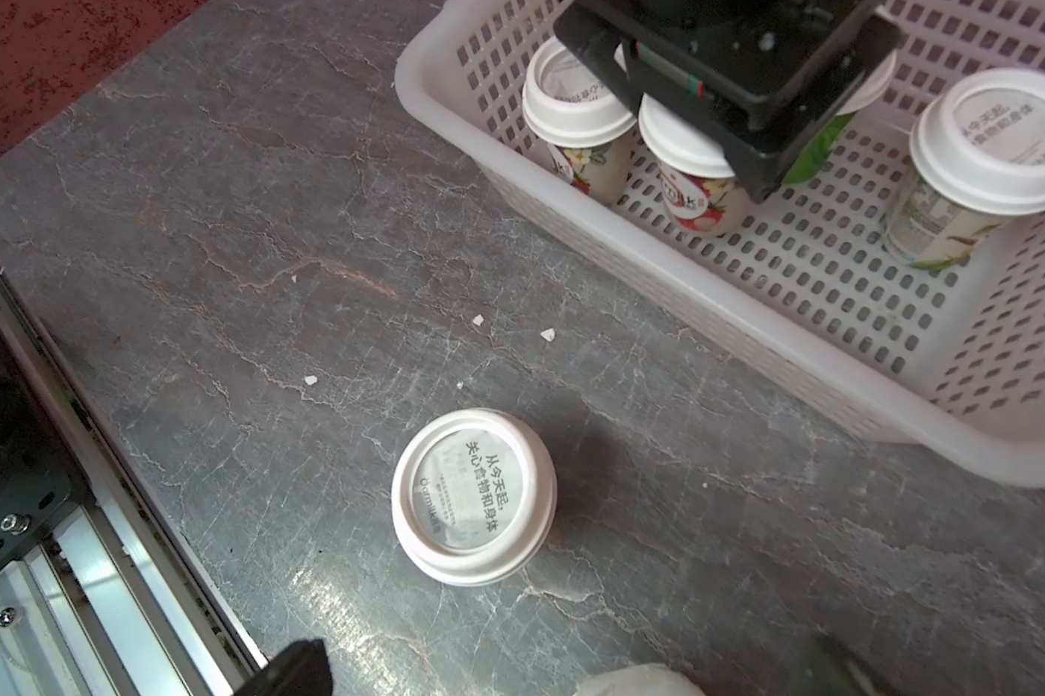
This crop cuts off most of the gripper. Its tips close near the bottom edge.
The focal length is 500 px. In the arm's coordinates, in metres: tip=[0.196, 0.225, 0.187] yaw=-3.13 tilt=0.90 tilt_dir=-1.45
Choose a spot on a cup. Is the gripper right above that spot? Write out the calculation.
Cup: pixel (581, 121)
Where the gripper would land: (604, 646)
Error right in the image ≈ 0.000 m
Error up in the image ≈ 0.244 m
Image right, in the arm's axes = (cos(yaw), sin(yaw)) = (cos(-3.13), sin(-3.13)) = (-1.000, -0.012)
Image up, in the arm's axes = (-sin(yaw), cos(yaw)) = (0.012, -1.000)
Move = error right × image right + error up × image up = 0.000 × (-1.000, -0.012) + 0.244 × (0.012, -1.000) = (0.003, -0.244) m
New position = tip + move = (0.196, 0.225) + (0.003, -0.244) = (0.199, -0.019) m
Distance to move = √(0.003² + (-0.244)²) = 0.244 m
Lined up (within 0.02 m)? 0.244 ≥ 0.02, so no
